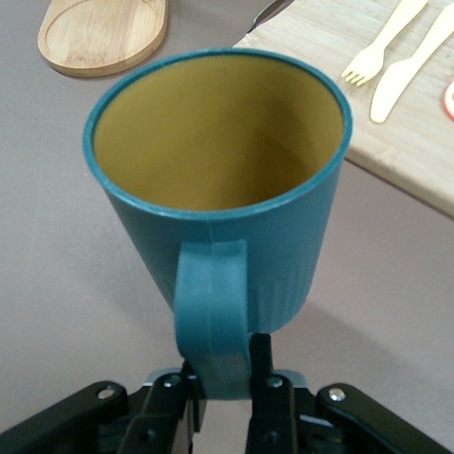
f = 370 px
The Euclidean distance from the cup near (218, 181) to the handle near (212, 313) measures 10.0 cm.
The handle is approximately 1.8 cm in width.
